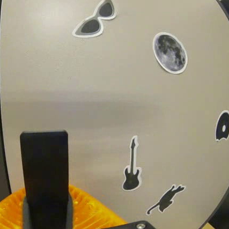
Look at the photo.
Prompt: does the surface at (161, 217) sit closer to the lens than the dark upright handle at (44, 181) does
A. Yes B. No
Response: B.

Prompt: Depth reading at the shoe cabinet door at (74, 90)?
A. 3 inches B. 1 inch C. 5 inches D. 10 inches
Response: C.

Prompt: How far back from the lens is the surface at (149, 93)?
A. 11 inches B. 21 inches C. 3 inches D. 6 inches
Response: D.

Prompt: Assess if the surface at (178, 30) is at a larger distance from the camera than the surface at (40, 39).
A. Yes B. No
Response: A.

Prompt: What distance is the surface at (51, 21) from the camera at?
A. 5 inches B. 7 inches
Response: A.

